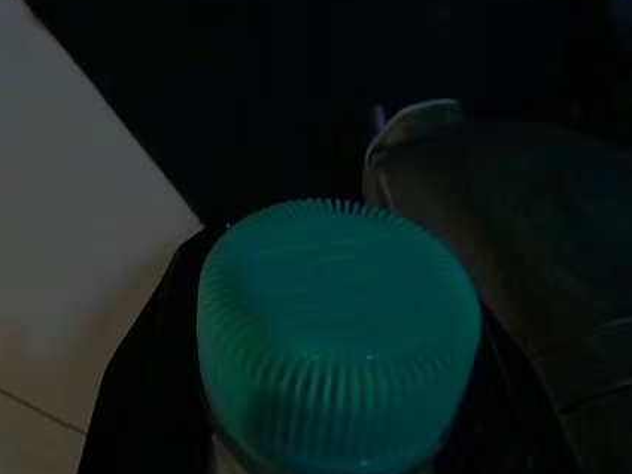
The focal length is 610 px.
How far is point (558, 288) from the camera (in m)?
0.128
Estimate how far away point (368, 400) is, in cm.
6.0
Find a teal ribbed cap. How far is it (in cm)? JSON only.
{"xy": [340, 315], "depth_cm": 6.4}
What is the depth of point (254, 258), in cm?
7.1
